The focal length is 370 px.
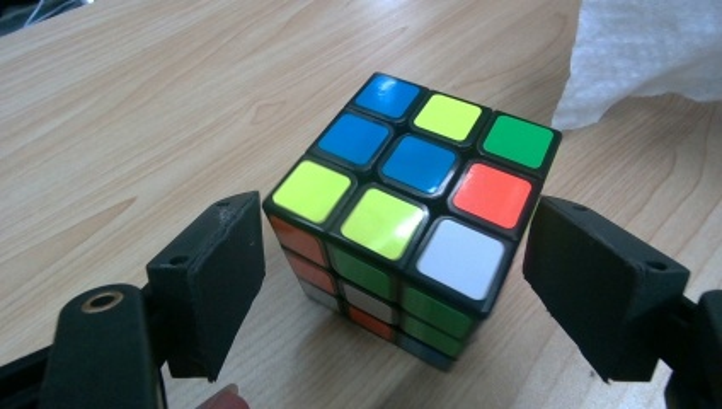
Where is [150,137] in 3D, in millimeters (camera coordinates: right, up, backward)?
(-105, 34, -184)

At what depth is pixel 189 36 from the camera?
232 millimetres

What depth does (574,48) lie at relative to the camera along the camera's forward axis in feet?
0.401

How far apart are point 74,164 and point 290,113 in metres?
0.106

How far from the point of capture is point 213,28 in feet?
0.774

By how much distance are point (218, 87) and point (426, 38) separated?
0.122 meters

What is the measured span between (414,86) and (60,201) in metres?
0.166

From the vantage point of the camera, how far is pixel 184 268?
63 millimetres

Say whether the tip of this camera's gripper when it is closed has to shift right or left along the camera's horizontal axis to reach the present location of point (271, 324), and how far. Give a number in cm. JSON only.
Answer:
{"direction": "left", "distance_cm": 4.1}

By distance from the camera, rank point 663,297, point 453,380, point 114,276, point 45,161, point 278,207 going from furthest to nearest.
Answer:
point 45,161, point 114,276, point 453,380, point 278,207, point 663,297

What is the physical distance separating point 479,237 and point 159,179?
0.490 ft

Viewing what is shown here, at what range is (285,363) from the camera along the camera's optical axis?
0.121m

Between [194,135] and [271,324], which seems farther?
[194,135]

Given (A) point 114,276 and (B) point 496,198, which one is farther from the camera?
(A) point 114,276

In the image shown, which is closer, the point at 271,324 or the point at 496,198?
the point at 496,198

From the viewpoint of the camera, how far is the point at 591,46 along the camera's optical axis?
0.122m

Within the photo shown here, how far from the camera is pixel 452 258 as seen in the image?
7.8 cm

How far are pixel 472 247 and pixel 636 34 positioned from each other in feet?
0.335

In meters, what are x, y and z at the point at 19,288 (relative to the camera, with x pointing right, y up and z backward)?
(-0.131, -0.032, -0.141)

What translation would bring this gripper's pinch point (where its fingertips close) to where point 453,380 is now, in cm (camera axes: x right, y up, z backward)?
(2.0, -4.8, -0.2)

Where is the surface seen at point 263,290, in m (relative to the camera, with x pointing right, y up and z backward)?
(-0.036, -0.031, -0.136)

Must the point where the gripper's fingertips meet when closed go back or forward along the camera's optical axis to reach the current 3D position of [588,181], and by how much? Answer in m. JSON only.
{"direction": "forward", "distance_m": 0.041}

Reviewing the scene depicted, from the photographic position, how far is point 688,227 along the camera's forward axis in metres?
0.140

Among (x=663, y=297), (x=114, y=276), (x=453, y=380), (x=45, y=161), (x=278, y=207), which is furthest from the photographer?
(x=45, y=161)

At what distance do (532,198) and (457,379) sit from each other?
0.228 ft

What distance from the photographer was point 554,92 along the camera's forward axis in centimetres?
18.5

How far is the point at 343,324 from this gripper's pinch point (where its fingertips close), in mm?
39
